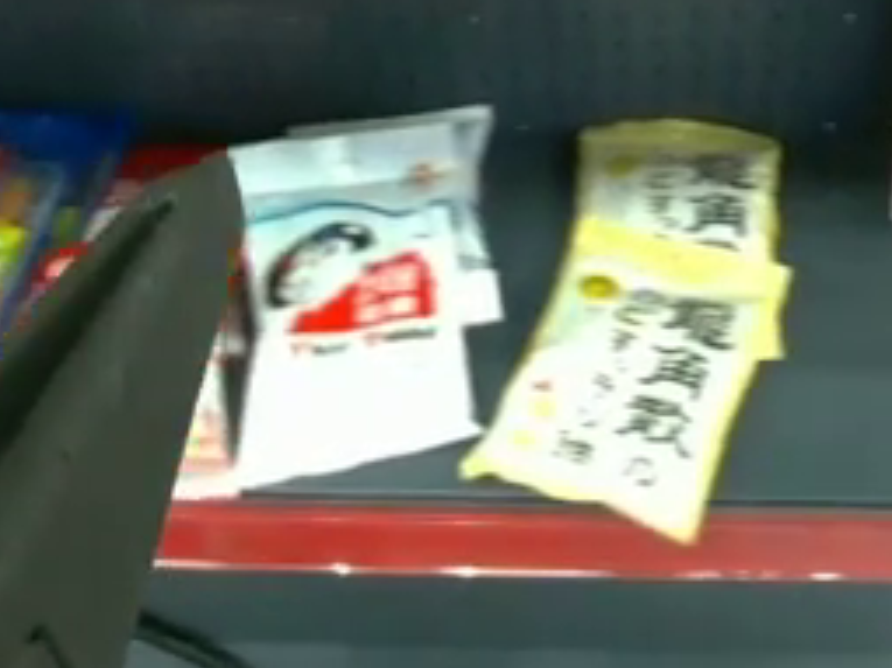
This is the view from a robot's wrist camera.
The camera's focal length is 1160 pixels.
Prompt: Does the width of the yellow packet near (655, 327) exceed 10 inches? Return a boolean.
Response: false

